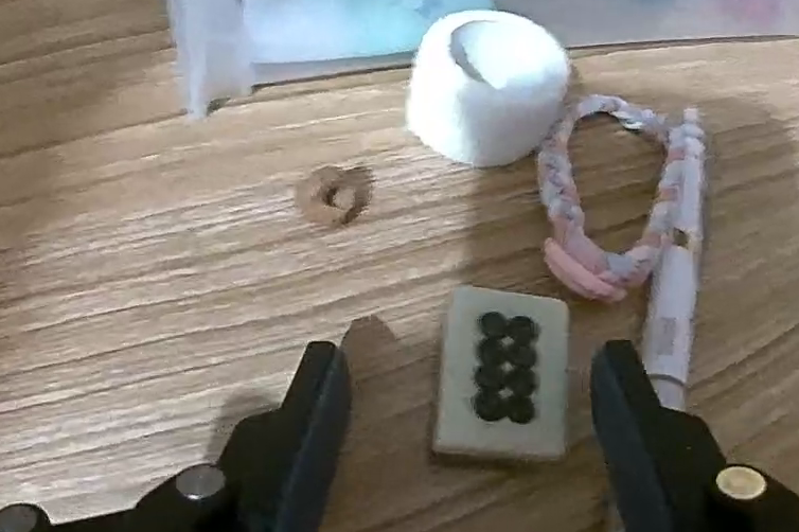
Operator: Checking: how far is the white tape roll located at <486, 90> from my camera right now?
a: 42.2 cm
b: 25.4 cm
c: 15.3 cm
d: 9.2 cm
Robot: c
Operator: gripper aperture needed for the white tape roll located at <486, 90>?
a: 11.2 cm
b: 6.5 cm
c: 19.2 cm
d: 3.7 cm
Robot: d
